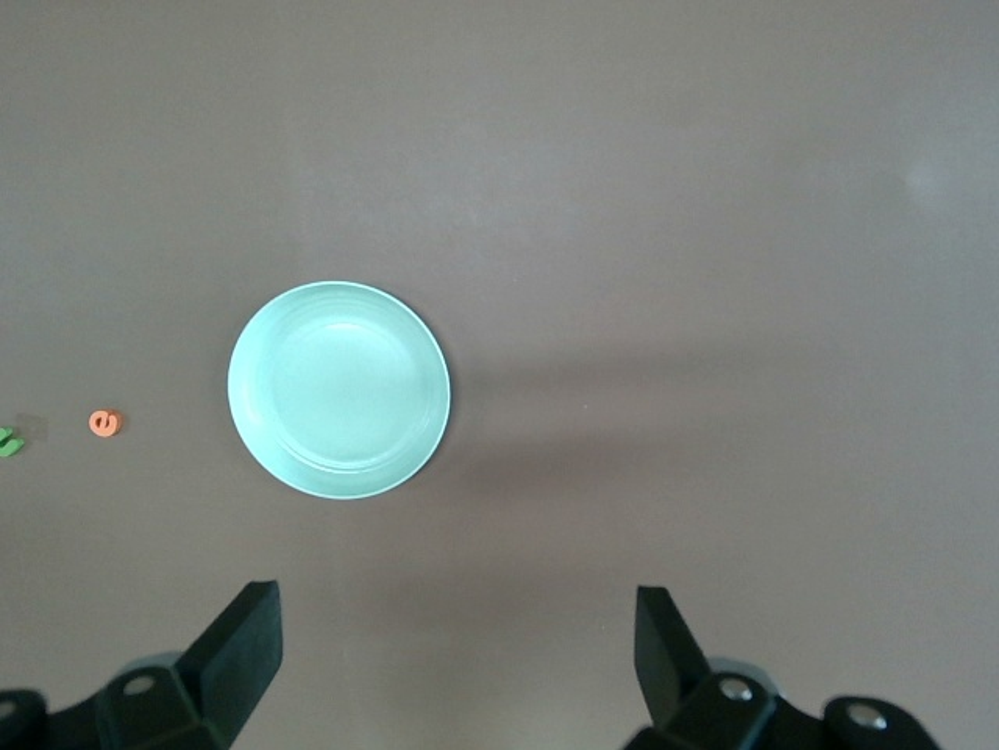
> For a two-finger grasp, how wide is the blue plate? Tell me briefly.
The span of the blue plate from edge to edge is 0.197 m.
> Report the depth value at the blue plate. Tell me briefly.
The depth of the blue plate is 0.556 m.
